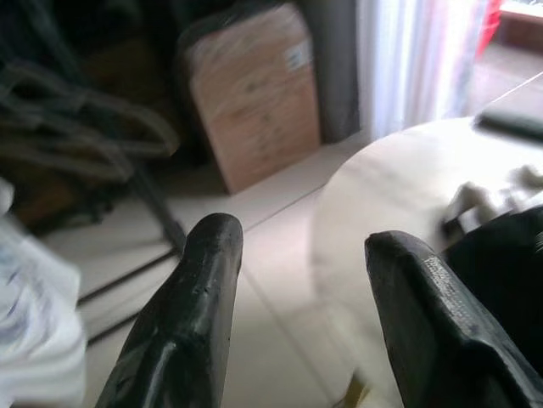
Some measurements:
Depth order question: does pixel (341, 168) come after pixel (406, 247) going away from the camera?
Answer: Yes.
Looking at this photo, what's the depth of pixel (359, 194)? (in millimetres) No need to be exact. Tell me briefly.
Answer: Somewhere near 499 mm.
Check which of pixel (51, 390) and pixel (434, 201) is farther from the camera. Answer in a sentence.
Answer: Pixel (51, 390) is more distant.
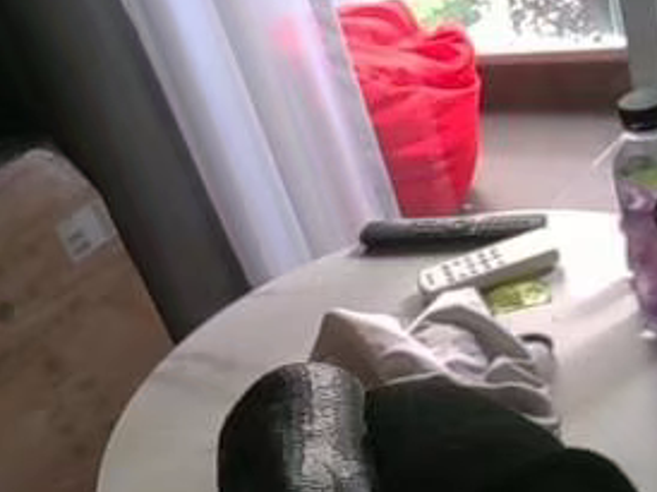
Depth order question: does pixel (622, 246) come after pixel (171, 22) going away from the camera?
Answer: No.
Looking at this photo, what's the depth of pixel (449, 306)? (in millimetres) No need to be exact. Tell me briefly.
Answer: Somewhere near 748 mm.
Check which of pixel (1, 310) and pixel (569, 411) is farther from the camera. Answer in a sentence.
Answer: Pixel (1, 310) is more distant.
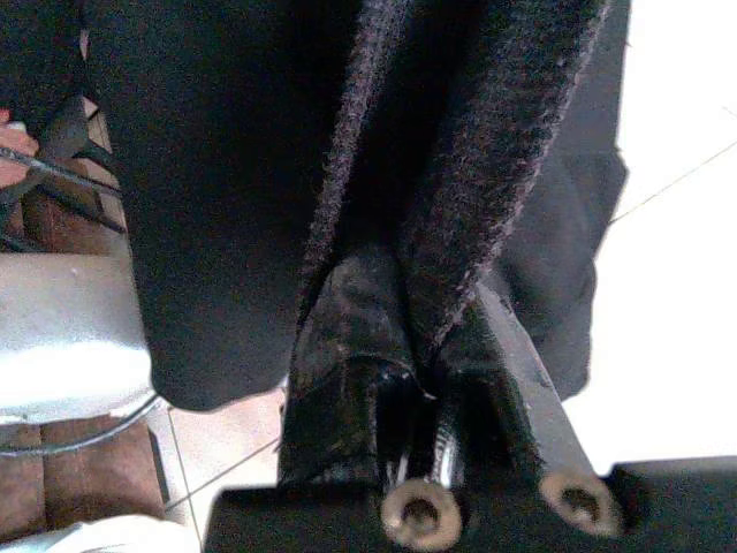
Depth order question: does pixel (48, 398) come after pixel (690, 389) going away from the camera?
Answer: No.
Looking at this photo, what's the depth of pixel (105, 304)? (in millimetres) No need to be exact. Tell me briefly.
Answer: Somewhere near 259 mm.
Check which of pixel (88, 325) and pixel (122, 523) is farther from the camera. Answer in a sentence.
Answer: Pixel (122, 523) is more distant.
